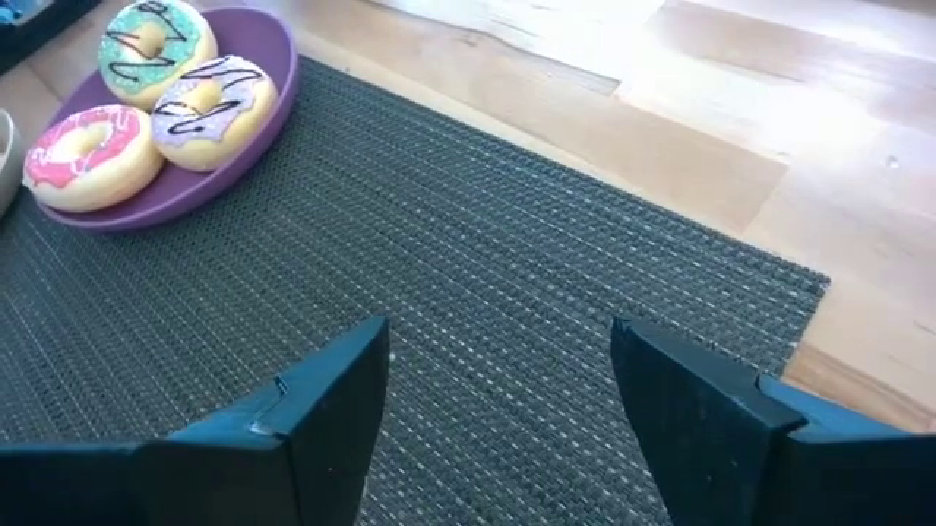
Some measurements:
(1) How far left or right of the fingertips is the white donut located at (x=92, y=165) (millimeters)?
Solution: 239 millimeters to the left
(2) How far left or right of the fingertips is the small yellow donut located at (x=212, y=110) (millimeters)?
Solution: 168 millimeters to the left
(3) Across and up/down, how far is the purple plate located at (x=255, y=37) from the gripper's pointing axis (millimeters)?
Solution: 171 millimeters to the left, 90 millimeters up
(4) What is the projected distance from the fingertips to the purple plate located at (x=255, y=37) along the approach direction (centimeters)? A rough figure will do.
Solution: 30 centimeters
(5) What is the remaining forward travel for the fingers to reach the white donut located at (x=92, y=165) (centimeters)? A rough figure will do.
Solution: 19 centimeters
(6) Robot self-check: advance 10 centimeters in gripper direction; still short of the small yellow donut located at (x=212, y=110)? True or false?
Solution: true
